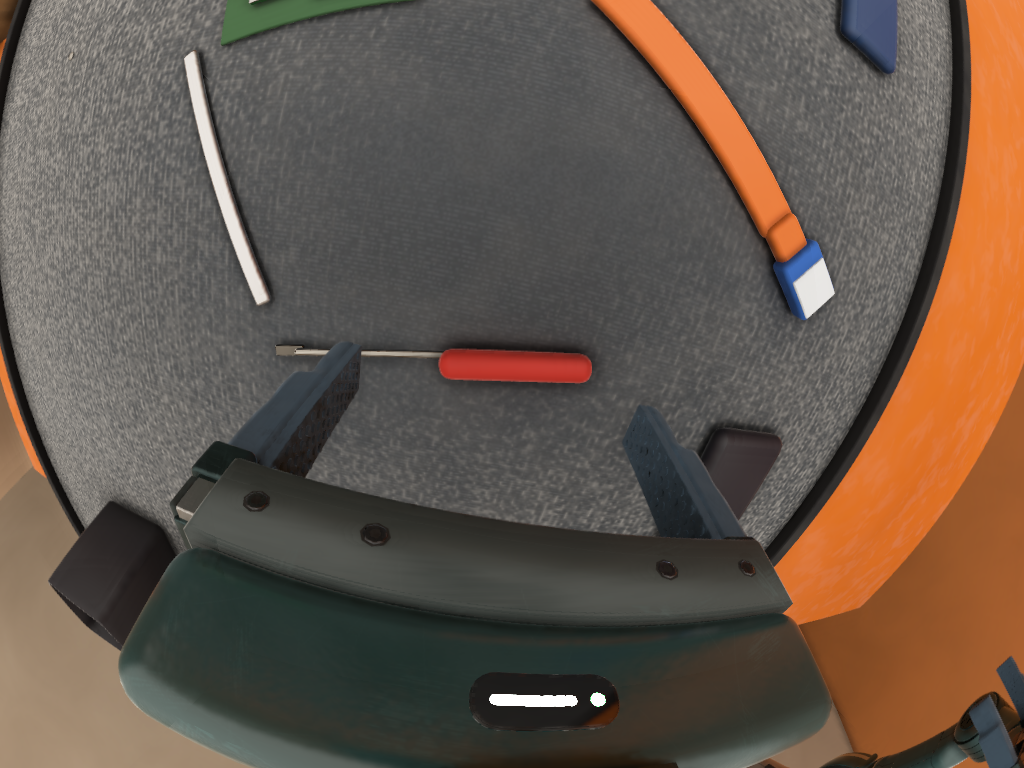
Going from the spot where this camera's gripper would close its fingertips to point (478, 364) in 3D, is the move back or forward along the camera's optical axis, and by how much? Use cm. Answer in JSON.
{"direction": "forward", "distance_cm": 2.9}

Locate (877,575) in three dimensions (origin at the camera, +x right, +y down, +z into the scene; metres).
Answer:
(0.635, 0.332, 0.414)

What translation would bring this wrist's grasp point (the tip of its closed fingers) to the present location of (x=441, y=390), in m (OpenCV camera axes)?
(-0.033, -0.002, 0.053)

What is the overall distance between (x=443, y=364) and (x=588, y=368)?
69mm

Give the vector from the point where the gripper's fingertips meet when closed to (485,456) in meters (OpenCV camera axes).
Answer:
(-0.011, 0.037, 0.074)

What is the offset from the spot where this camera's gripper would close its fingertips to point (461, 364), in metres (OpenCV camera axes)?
(-0.019, -0.014, 0.028)

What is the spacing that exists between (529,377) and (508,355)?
0.047ft

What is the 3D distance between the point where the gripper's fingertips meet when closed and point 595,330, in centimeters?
6.9

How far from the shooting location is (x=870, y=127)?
0.131 m

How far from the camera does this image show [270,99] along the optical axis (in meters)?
0.131

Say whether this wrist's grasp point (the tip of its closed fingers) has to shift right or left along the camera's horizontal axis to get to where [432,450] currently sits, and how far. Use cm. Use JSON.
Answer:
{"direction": "left", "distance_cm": 4.2}

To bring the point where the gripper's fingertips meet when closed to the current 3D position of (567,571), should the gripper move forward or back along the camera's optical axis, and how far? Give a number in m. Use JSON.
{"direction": "back", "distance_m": 0.095}

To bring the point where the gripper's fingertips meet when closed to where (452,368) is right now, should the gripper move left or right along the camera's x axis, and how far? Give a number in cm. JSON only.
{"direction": "left", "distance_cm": 2.3}

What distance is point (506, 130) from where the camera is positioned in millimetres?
148

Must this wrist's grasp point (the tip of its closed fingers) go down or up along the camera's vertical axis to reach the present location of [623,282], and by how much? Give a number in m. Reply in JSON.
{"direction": "up", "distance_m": 0.054}

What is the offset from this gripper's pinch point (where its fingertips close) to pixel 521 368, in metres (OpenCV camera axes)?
(0.009, -0.012, 0.031)

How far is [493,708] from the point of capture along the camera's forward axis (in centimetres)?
3.4

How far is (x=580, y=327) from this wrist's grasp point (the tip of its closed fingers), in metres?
0.064

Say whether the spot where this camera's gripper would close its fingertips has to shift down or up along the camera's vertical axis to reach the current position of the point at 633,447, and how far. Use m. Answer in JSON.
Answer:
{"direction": "down", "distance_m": 0.020}
